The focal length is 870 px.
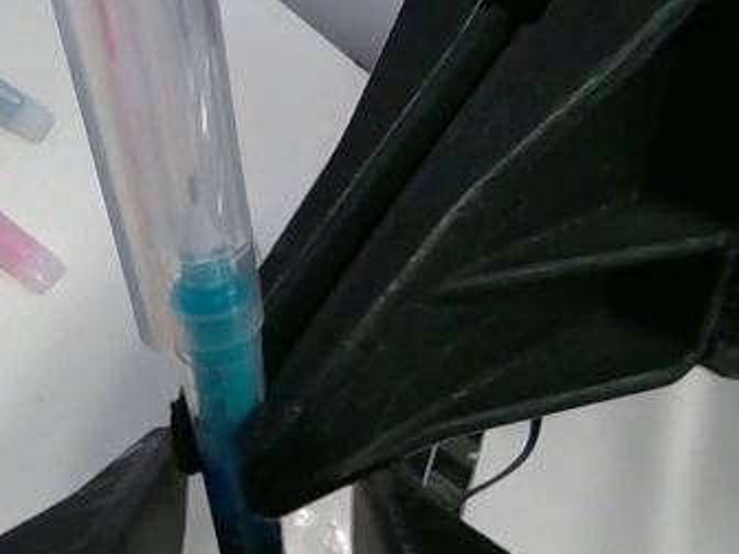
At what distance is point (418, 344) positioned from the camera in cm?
11.4

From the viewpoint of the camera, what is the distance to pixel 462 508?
58.0 centimetres

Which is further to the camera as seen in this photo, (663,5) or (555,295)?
(555,295)

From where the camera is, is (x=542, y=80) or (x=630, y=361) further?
(x=630, y=361)

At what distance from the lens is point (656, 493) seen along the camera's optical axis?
0.708 m

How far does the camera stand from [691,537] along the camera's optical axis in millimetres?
708

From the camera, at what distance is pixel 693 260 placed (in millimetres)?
135

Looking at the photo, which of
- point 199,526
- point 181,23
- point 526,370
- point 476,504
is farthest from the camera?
point 476,504

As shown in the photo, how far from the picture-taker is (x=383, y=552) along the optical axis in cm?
9.2

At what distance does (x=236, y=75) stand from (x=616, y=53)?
1.841 feet

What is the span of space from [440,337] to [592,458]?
0.602 metres

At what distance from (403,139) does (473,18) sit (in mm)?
18

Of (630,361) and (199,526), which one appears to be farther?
(199,526)

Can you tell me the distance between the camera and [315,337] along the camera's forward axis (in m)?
0.107

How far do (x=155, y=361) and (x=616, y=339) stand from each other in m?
0.385

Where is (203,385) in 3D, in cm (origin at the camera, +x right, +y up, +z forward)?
(-2.0, -1.3, 10.2)

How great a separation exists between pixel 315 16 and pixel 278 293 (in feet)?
2.231

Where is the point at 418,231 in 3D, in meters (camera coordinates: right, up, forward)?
(0.006, 0.005, 0.107)

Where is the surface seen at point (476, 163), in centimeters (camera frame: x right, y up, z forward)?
(1.3, 1.3, 10.7)

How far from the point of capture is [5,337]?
0.440 m

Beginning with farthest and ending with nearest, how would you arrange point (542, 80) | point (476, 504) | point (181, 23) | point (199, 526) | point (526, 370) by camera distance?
point (476, 504), point (199, 526), point (526, 370), point (542, 80), point (181, 23)

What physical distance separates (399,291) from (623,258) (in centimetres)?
3.7

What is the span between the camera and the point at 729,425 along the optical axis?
0.815 meters
